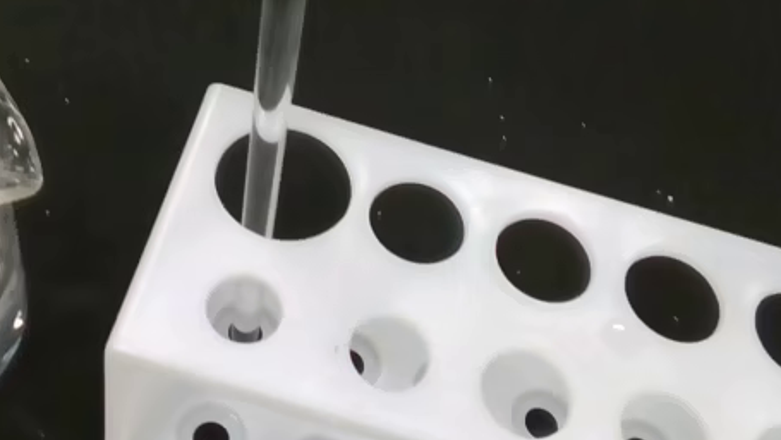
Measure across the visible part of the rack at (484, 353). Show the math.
Actual size: about 13.5 cm
Edges: (110, 338), (759, 338)
Size in the image = 759 - 110 = 649 px
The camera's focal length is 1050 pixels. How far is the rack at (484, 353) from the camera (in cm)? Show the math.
Distance = focal length * actual size / size in the image = 1050 * 13.5 / 649 = 21.8 cm
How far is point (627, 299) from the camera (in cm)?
22.4
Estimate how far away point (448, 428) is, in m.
0.202
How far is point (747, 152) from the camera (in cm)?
36.6
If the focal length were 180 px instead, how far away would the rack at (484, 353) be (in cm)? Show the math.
Distance = focal length * actual size / size in the image = 180 * 13.5 / 649 = 3.7 cm
